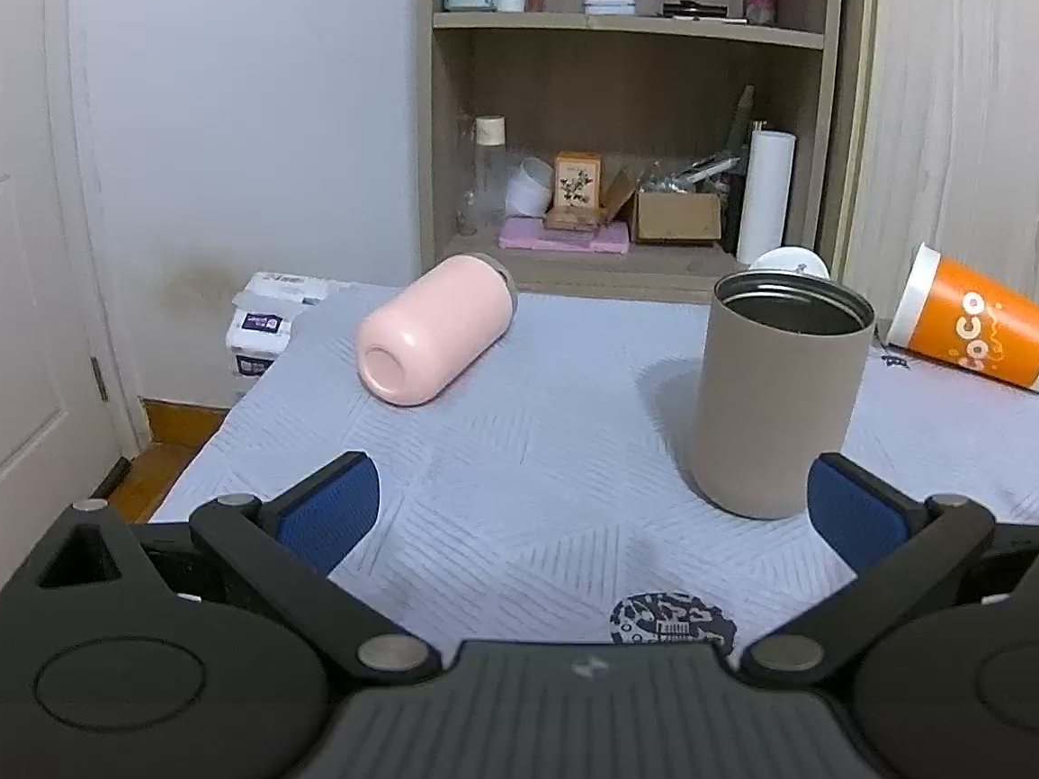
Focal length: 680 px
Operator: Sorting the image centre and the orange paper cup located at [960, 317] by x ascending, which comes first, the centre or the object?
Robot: The centre
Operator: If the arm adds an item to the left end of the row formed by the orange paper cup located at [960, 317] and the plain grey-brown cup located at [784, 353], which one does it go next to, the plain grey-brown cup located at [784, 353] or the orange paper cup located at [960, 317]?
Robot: The plain grey-brown cup
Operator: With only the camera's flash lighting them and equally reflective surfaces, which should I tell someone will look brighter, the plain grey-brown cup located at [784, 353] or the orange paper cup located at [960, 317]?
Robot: The plain grey-brown cup
